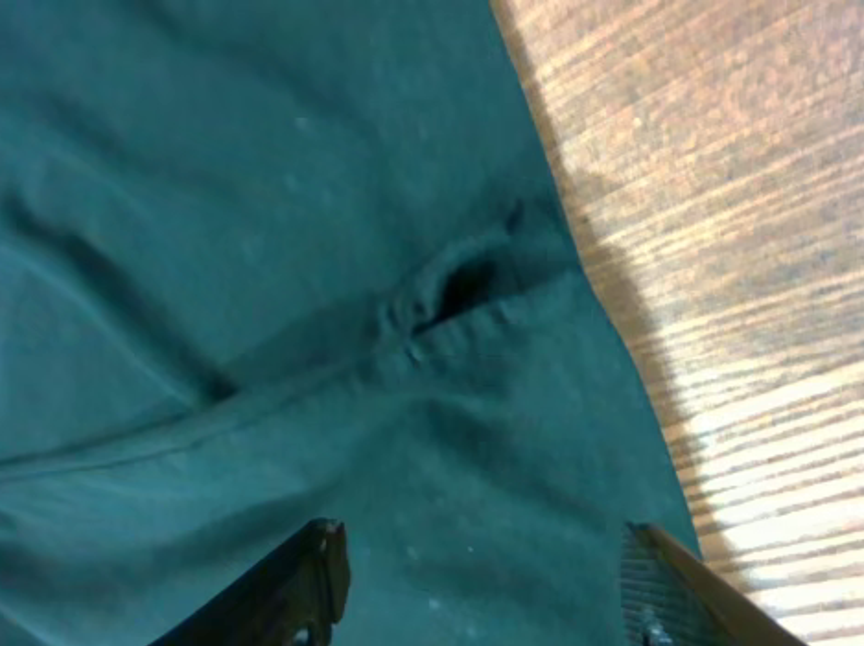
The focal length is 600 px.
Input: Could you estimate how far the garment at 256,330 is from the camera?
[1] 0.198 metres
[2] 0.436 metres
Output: [1] 0.198 metres
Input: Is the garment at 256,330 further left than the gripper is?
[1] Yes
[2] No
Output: [1] Yes
